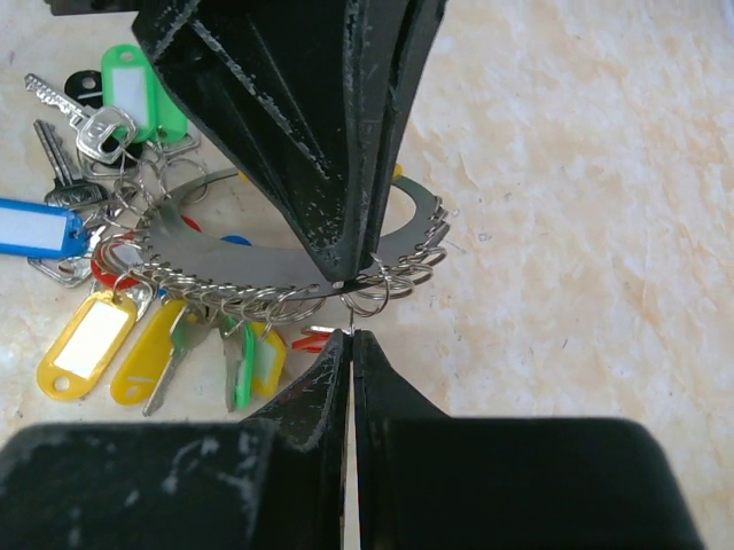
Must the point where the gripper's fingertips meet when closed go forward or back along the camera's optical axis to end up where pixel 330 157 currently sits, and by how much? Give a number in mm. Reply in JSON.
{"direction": "back", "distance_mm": 34}

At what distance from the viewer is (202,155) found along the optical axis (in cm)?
22.2

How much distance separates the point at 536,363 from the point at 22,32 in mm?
321

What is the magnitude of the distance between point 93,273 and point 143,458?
188 millimetres

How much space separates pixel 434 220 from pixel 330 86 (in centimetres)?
7.7

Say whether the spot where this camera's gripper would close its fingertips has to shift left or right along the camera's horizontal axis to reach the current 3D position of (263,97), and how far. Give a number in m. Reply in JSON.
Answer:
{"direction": "left", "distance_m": 0.022}

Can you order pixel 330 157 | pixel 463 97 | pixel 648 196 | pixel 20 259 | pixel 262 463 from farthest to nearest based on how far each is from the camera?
1. pixel 648 196
2. pixel 463 97
3. pixel 20 259
4. pixel 330 157
5. pixel 262 463

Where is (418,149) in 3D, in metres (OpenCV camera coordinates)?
(0.032, -0.080, 0.278)

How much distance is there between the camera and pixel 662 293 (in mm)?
352

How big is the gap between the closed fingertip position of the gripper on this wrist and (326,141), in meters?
0.066

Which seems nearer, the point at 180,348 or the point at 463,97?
the point at 180,348

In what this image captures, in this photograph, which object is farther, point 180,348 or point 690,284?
point 690,284

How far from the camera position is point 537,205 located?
31.2cm

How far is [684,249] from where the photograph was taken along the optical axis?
1.232 ft

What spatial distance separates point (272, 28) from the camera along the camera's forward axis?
103mm

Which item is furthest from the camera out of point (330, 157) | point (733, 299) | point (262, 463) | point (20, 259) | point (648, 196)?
point (733, 299)

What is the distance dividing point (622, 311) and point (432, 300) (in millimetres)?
164

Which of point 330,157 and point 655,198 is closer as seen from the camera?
point 330,157

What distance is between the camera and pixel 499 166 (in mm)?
304

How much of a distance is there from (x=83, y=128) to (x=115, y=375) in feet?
0.367

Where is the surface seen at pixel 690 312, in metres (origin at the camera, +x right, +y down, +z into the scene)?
(0.265, 0.027, 0.363)

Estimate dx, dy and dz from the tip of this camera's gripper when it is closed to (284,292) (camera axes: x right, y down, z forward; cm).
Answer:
(-2.4, -1.5, 0.6)

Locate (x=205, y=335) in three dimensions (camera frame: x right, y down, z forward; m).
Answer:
(-0.074, 0.026, 0.207)

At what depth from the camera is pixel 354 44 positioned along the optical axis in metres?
0.087

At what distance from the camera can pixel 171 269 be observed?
16.4 cm

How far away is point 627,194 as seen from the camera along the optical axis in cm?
35.7

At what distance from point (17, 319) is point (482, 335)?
23.1 cm
